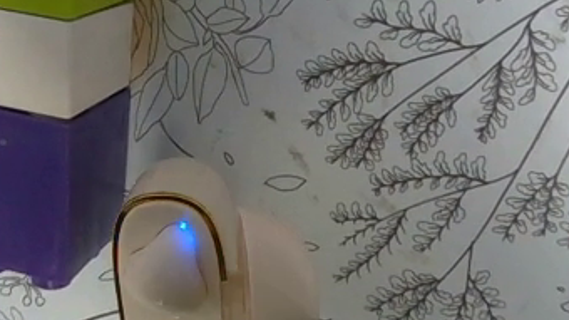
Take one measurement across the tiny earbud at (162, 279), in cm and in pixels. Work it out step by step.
Real span ≈ 1.5 cm
Edges: (154, 237), (169, 308)
Apparent span = √((169 − 154)² + (308 − 237)²) = 73 px
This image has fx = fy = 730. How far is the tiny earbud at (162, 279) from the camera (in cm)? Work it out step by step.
Depth = focal length × real span / apparent span = 730 × 1.5 / 73 = 15.0 cm
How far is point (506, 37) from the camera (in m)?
0.152
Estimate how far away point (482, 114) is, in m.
0.160
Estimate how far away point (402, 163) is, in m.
0.169
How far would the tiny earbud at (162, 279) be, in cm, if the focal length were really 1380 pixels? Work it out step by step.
Depth = focal length × real span / apparent span = 1380 × 1.5 / 73 = 28.4 cm
